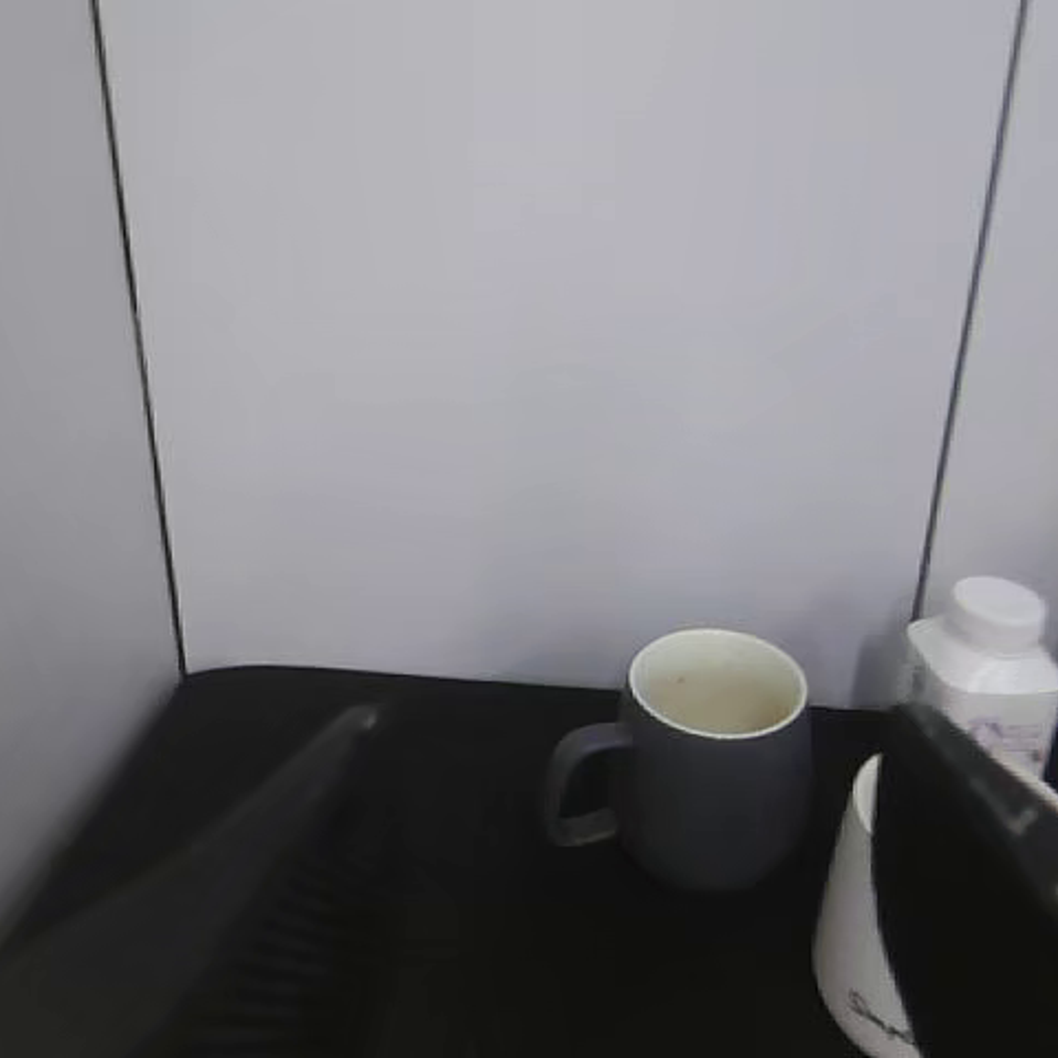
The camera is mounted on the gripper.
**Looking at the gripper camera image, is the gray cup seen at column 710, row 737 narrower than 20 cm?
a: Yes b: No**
a

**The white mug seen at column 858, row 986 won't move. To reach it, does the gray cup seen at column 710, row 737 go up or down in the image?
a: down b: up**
a

